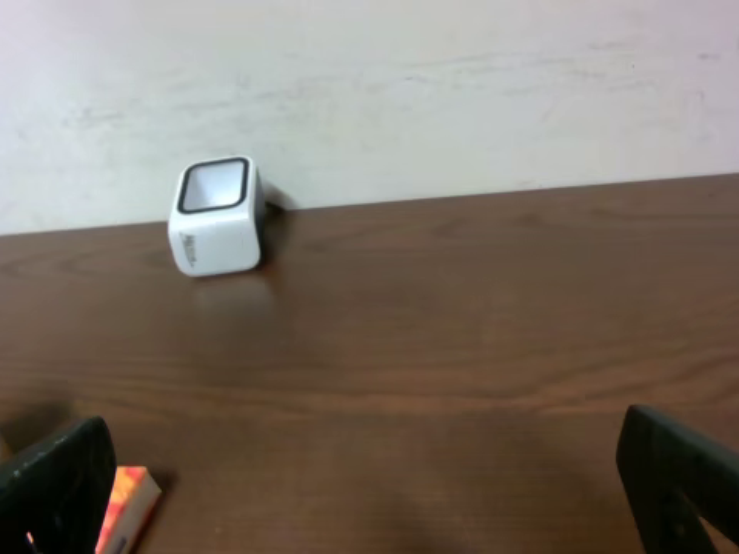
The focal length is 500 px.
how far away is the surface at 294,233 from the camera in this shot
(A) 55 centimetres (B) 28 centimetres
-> A
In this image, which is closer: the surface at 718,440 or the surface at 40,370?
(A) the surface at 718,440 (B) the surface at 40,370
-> A
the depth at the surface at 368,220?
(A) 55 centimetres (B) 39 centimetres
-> A
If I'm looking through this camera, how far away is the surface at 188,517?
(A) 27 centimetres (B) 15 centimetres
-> A
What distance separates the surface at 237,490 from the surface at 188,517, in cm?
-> 3 centimetres
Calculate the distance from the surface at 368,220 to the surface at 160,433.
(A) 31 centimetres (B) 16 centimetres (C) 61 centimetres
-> A
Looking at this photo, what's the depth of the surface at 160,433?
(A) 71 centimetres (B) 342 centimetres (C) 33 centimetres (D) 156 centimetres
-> C
